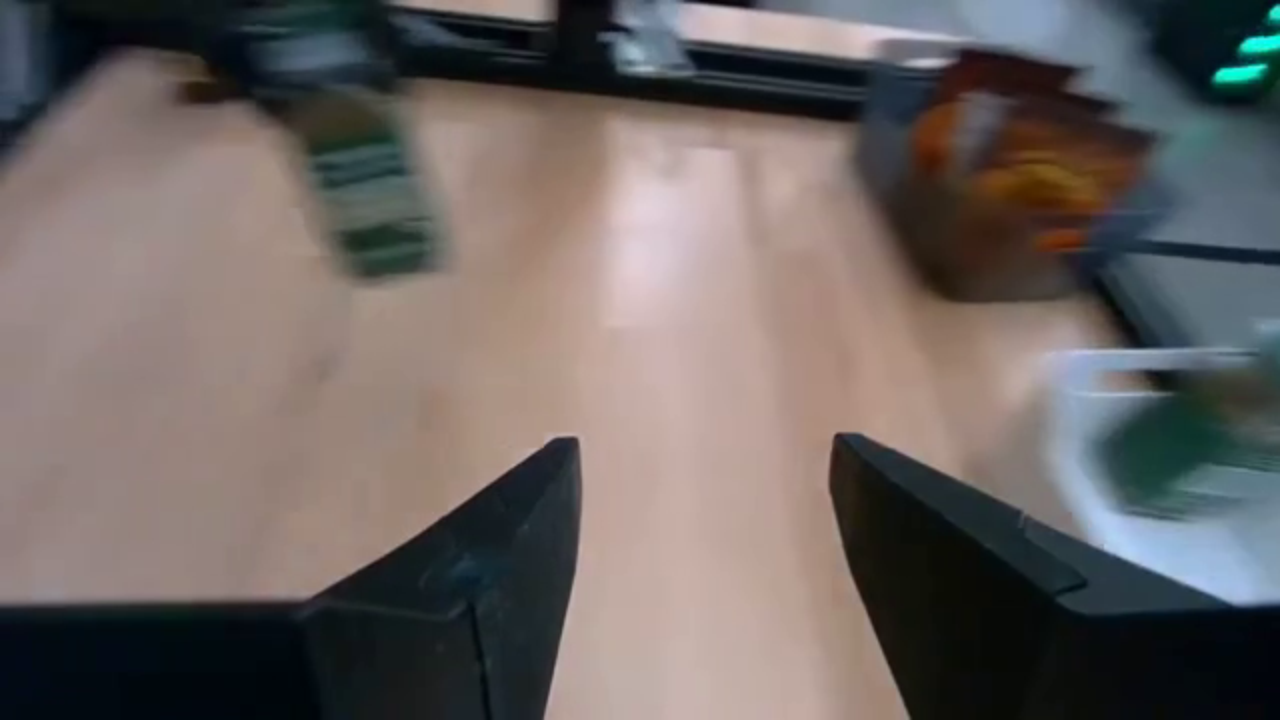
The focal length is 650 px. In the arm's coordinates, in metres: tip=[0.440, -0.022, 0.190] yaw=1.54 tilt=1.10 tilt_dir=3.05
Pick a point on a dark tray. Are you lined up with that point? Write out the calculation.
Dark tray: pixel (1011, 171)
Spot straight below the gripper: below the image
Gap right in the image ≈ 0.212 m
Gap up in the image ≈ 0.264 m
Image right, in the arm's axes = (cos(yaw), sin(yaw)) = (cos(1.54), sin(1.54)) = (0.031, 1.000)
Image up, in the arm's axes = (-sin(yaw), cos(yaw)) = (-1.000, 0.031)
Move = gap right · image right + gap up · image up = 0.212 · (0.031, 1.000) + 0.264 · (-1.000, 0.031) = (-0.257, 0.220) m
Goal = tip + move = (0.440, -0.022) + (-0.257, 0.220) = (0.183, 0.198) m
Distance to move = √((-0.257)² + 0.220²) = 0.338 m
Lined up (within 0.02 m)? 0.338 ≥ 0.02, so no
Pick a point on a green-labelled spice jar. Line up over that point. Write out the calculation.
Green-labelled spice jar: pixel (371, 181)
Spot straight below the gripper: below the image
Gap right in the image ≈ -0.109 m
Gap up in the image ≈ 0.160 m
Image right, in the arm's axes = (cos(yaw), sin(yaw)) = (cos(1.54), sin(1.54)) = (0.031, 1.000)
Image up, in the arm's axes = (-sin(yaw), cos(yaw)) = (-1.000, 0.031)
Move = gap right · image right + gap up · image up = -0.109 · (0.031, 1.000) + 0.160 · (-1.000, 0.031) = (-0.163, -0.104) m
Goal = tip + move = (0.440, -0.022) + (-0.163, -0.104) = (0.277, -0.126) m
Distance to move = √((-0.163)² + (-0.104)²) = 0.193 m
Lined up already (within 0.02 m)? 0.193 ≥ 0.02, so no
